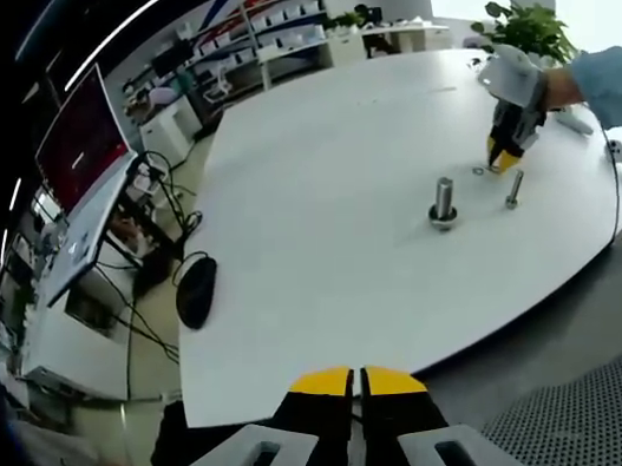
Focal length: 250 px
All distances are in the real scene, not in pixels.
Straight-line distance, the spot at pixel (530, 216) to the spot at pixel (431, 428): 34.0 cm.
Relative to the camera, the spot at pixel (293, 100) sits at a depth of 77.4 cm.
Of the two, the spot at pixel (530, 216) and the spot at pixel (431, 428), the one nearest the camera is the spot at pixel (431, 428).
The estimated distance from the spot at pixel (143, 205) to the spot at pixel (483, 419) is 248.8 cm.
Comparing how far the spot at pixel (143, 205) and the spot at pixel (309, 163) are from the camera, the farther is the spot at pixel (143, 205).
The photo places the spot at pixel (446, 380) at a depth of 18.5 cm.
